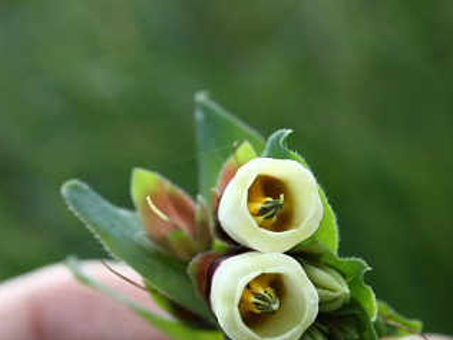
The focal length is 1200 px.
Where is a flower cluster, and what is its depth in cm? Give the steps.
Pixel: (251, 263)
Edges: (65, 188), (417, 329)
Size in pixels = sqrt((417 - 65)^2 + (329 - 188)^2) = 379 px
Actual size ≈ 3.3 cm
Distance from the camera = focal length * actual size / size in pixels = 1200 * 3.3 / 379 = 10.4 cm
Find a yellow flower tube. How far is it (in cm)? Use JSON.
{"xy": [271, 205], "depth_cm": 10.1}
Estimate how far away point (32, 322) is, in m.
0.184
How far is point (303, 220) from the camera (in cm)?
10.1
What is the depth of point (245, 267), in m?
0.100
